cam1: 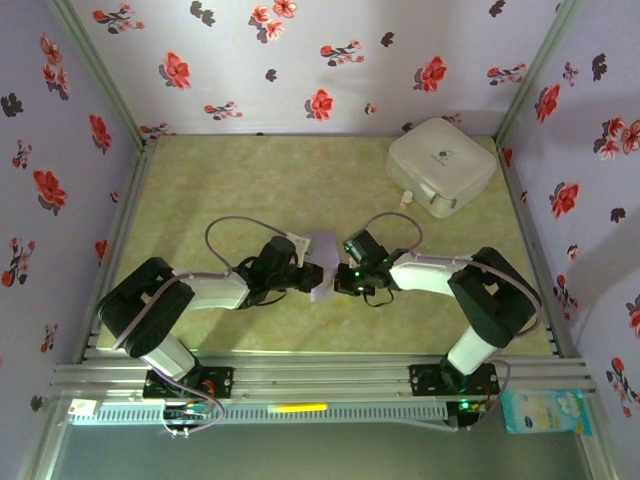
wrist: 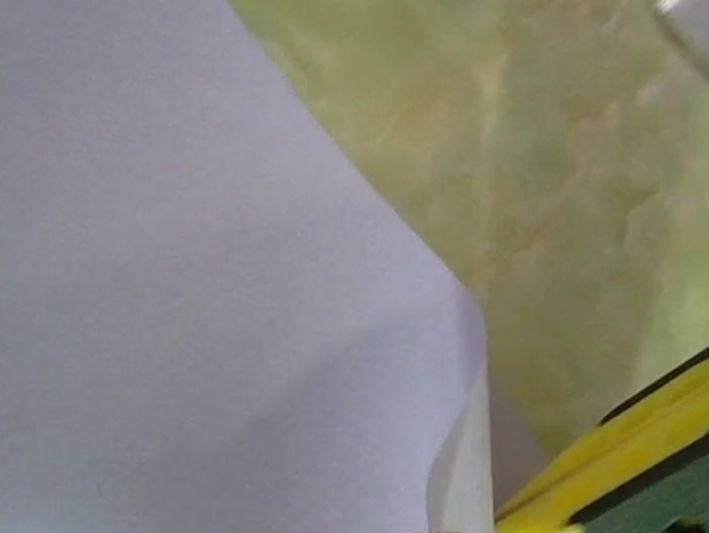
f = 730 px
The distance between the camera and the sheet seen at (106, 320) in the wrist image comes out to 12.5 cm.
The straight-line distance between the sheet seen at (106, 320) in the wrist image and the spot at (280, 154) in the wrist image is 4.8 cm.
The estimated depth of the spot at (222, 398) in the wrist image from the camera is 13.0 cm.
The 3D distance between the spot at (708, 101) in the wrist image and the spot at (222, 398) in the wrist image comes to 19.0 cm.
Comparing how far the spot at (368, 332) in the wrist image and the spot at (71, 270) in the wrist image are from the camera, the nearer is the spot at (71, 270) in the wrist image.
